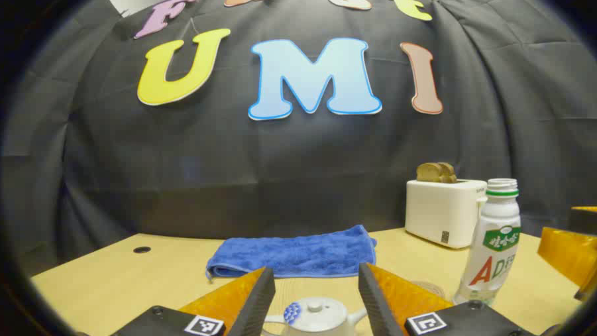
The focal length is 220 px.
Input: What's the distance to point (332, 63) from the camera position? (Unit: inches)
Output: Around 21.2 in.
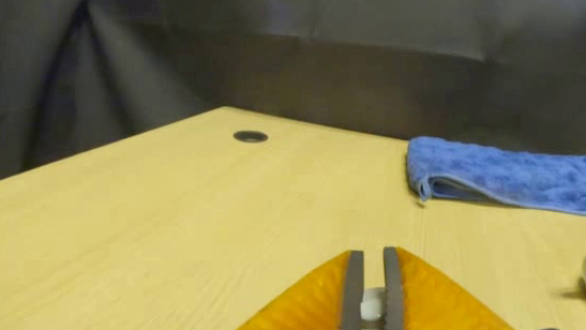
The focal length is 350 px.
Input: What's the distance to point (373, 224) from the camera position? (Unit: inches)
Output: Around 12.6 in.
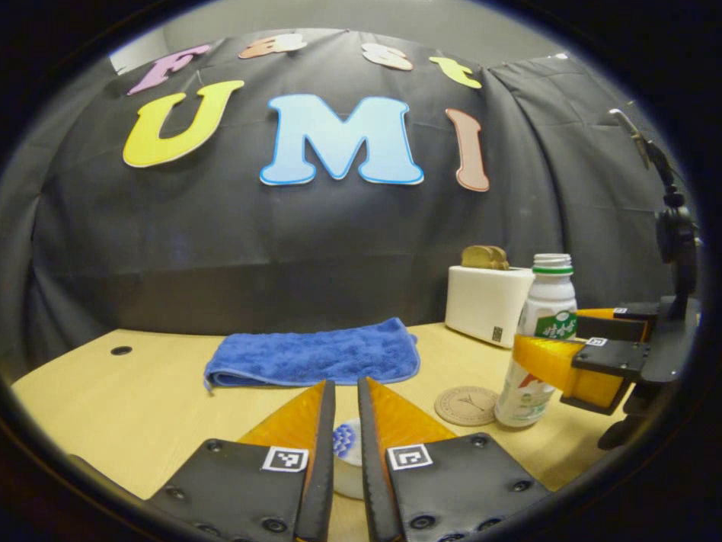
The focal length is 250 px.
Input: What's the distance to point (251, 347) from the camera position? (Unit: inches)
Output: Around 14.1 in.
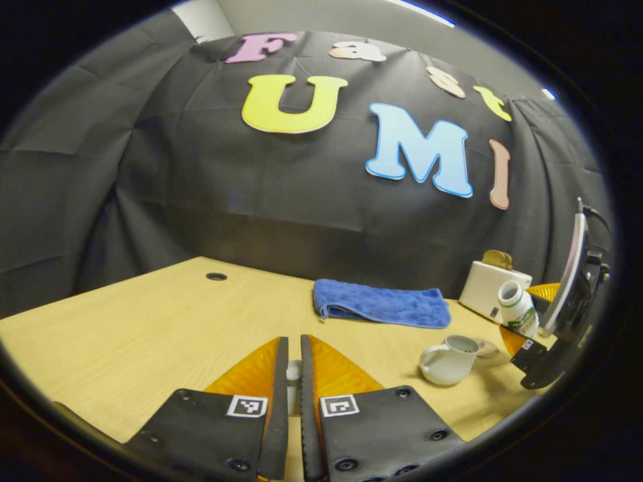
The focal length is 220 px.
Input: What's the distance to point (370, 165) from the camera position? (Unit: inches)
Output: Around 22.4 in.
